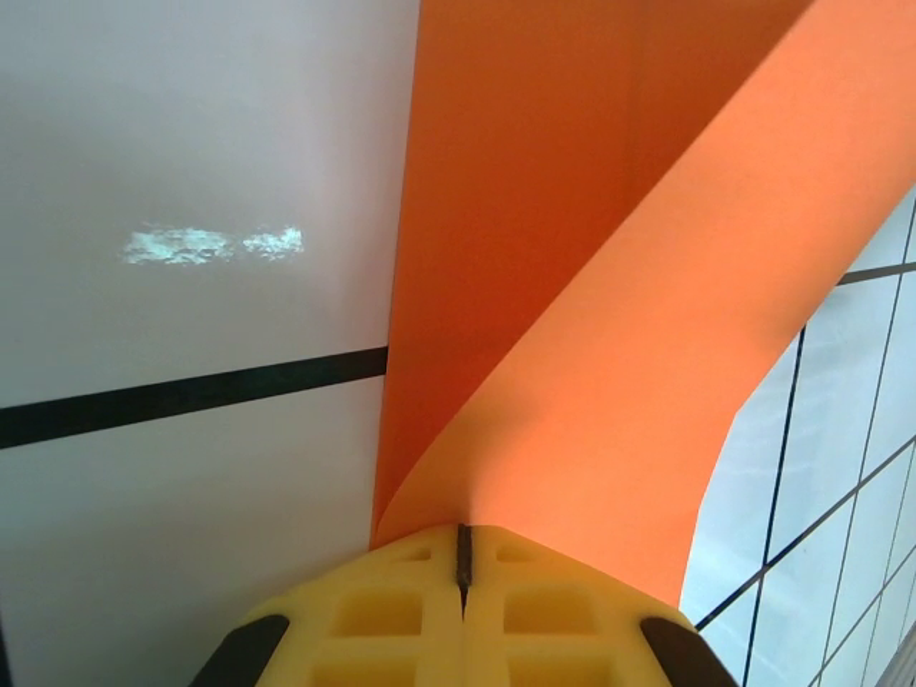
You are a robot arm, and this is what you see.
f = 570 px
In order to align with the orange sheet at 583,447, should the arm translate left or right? right
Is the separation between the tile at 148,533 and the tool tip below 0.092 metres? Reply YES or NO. YES
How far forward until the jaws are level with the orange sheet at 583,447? 22 millimetres
